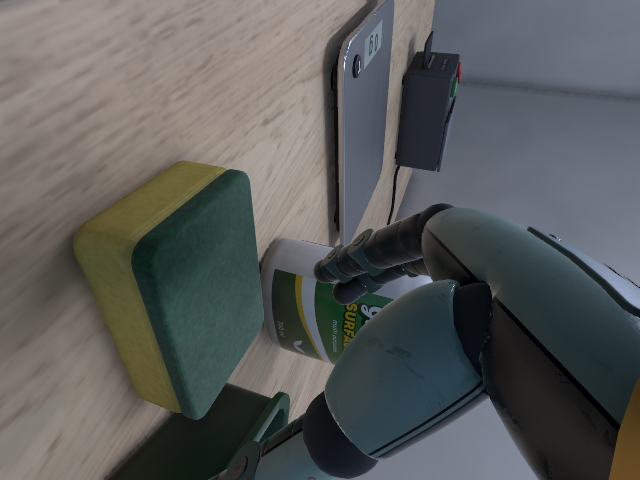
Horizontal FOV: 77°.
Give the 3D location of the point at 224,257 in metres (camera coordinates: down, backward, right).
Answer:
(0.007, -0.164, -0.039)

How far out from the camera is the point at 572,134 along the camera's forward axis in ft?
3.99

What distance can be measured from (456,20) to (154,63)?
1.53 m

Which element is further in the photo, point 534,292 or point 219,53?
point 219,53

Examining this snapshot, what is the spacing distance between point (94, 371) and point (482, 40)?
1602mm

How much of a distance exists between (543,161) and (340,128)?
99.6 centimetres

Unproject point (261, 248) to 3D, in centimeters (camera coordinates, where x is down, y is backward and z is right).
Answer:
(0.6, -27.5, -4.0)

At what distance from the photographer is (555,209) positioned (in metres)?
0.97

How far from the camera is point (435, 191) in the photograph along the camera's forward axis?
104.5 centimetres

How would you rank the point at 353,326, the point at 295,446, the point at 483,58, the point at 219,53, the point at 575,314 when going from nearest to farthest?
1. the point at 575,314
2. the point at 295,446
3. the point at 219,53
4. the point at 353,326
5. the point at 483,58

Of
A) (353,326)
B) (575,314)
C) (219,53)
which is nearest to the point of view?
(575,314)

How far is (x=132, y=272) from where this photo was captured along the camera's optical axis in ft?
0.42

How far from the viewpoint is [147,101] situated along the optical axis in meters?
0.15

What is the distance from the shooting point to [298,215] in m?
0.33

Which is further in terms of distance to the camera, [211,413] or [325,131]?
[325,131]

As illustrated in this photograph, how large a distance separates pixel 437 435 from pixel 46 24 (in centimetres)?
66.5

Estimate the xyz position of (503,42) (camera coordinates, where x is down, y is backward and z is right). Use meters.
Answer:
(-0.680, -1.395, 0.632)

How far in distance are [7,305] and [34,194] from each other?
33 mm

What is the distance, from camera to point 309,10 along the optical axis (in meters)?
0.27

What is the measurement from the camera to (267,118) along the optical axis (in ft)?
0.80

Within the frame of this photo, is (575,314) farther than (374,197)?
No

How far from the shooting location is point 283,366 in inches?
14.92

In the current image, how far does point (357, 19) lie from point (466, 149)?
908mm
